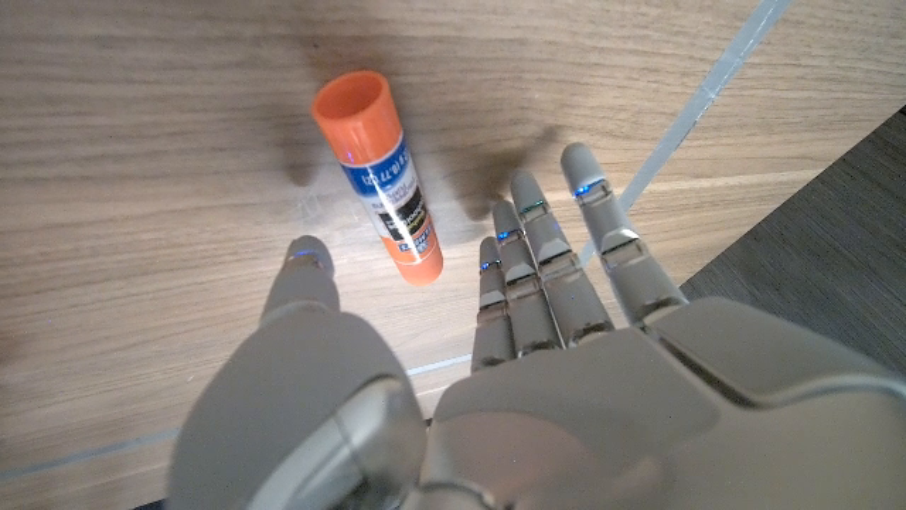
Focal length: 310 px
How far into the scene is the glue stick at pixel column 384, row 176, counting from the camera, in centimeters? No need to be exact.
12 centimeters
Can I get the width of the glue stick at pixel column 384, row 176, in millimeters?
26 millimeters
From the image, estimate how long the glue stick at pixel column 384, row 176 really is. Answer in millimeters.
95 millimeters
